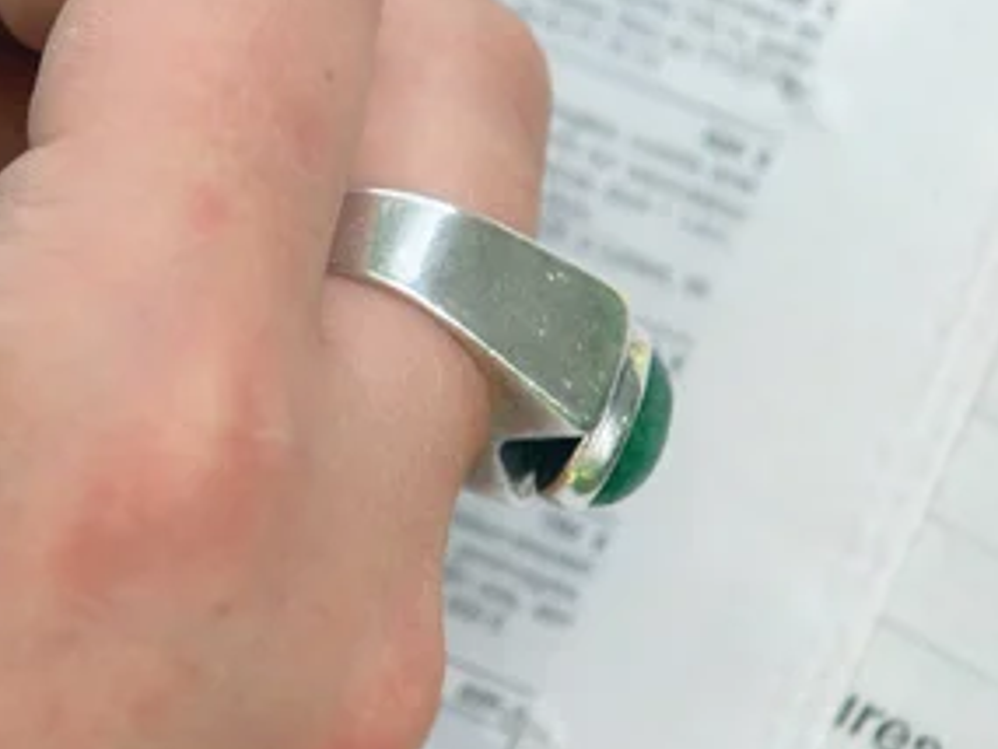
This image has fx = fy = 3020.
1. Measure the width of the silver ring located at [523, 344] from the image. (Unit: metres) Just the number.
0.022
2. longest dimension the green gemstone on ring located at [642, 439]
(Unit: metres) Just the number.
0.014
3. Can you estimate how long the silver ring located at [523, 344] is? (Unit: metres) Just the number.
0.037
